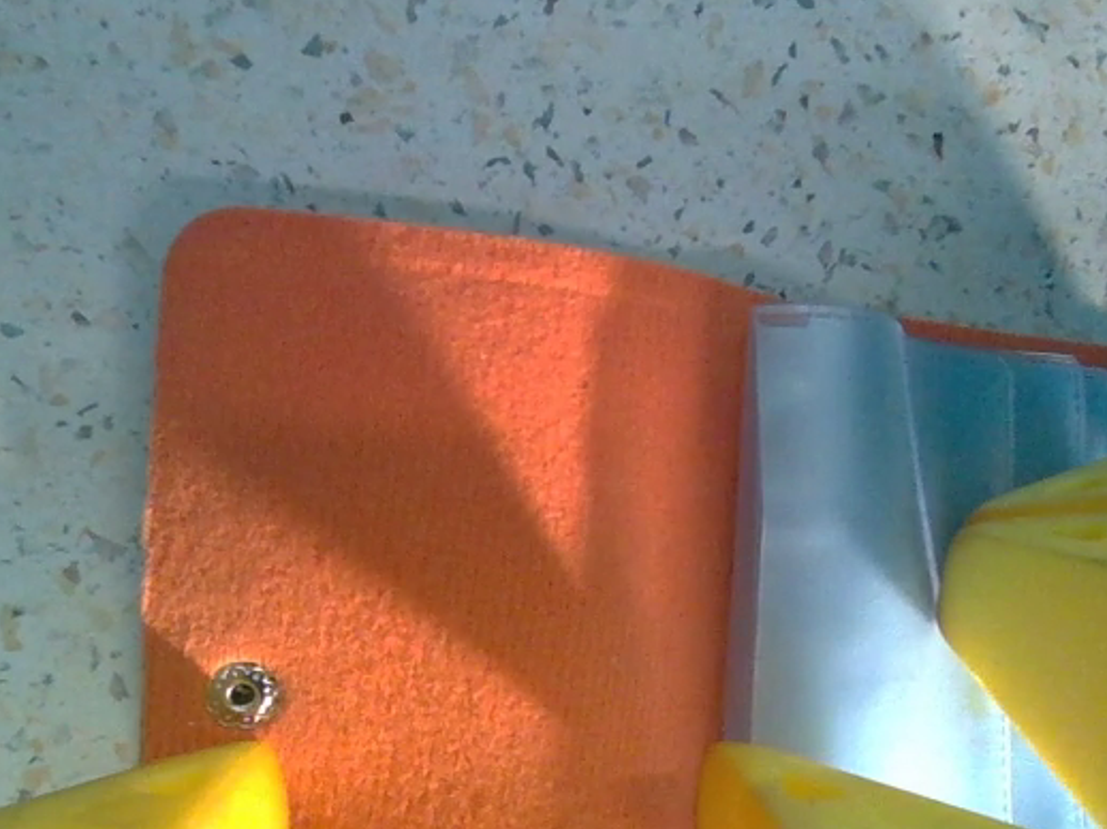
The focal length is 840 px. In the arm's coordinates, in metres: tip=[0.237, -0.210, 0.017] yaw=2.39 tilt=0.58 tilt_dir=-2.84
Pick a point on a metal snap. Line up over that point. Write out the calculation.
Metal snap: at (244, 686)
Going straight down, the gripper lands at: (476, 776)
Offset right in the image ≈ -0.025 m
Offset up in the image ≈ 0.012 m
Image right, in the arm's axes = (cos(yaw), sin(yaw)) = (cos(2.39), sin(2.39)) = (-0.731, 0.683)
Image up, in the arm's axes = (-sin(yaw), cos(yaw)) = (-0.683, -0.731)
Move = offset right * image right + offset up * image up = -0.025 * (-0.731, 0.683) + 0.012 * (-0.683, -0.731) = (0.010, -0.026) m
Goal = tip + move = (0.237, -0.210) + (0.010, -0.026) = (0.247, -0.236) m
Distance to move = sqrt(0.010^2 + (-0.026)^2) = 0.028 m
Lined up to begin with (within 0.02 m)? 0.028 >= 0.02, so no
